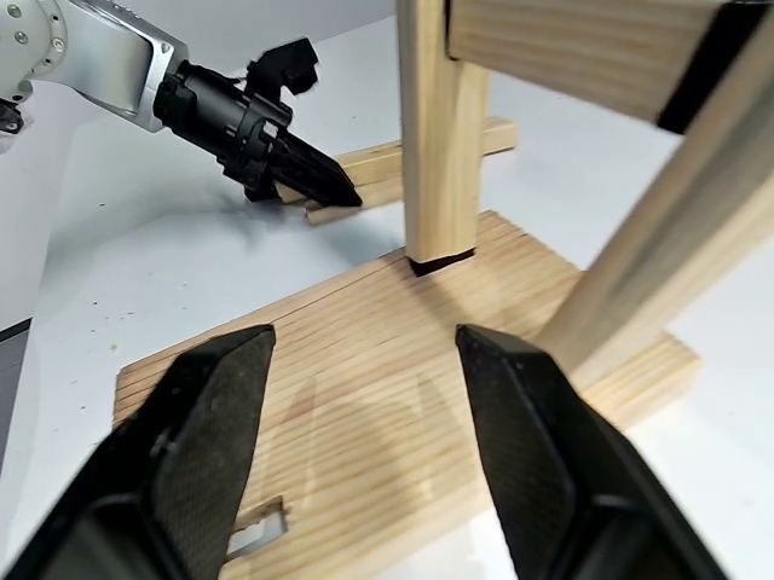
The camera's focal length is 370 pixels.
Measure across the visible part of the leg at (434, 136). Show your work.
Actual size ~ 3.6 cm
Edge pixels: (403, 137), (480, 135)
Size in the image = sqrt((480 - 403)**2 + (137 - 135)**2) = 77 px
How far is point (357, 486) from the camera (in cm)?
13.6
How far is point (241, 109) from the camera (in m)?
0.245
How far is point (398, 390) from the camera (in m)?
0.159
